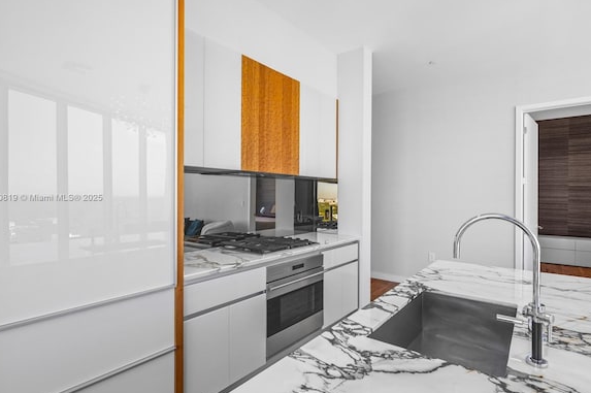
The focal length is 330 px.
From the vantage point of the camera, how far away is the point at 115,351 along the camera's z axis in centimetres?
135

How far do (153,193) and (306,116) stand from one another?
1.80m

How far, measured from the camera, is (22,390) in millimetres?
1135

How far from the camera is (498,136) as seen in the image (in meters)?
3.79

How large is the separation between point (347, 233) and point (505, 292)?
76.0 inches

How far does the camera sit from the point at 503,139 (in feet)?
12.3

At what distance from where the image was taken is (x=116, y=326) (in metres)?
1.35

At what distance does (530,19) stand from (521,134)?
1331 millimetres

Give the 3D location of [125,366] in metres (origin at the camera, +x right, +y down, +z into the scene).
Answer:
(-0.71, 0.71, 1.38)

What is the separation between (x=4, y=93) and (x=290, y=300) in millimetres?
1826

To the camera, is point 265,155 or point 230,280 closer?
point 230,280

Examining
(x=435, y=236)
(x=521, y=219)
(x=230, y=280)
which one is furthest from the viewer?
(x=435, y=236)

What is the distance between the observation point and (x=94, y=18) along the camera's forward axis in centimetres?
128

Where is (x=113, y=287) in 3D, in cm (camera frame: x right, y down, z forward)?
(-73, 36, 134)

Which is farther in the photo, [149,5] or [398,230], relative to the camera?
[398,230]

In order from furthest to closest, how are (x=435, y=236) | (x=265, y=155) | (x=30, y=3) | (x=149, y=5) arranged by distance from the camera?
1. (x=435, y=236)
2. (x=265, y=155)
3. (x=149, y=5)
4. (x=30, y=3)

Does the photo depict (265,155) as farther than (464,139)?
No

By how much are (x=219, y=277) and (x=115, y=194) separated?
70cm

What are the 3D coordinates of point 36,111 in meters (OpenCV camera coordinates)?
(-0.88, -0.29, 1.14)

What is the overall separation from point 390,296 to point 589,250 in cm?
601

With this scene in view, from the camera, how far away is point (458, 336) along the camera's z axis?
50.5 inches

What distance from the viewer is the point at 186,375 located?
5.40ft

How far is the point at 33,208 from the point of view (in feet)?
3.73
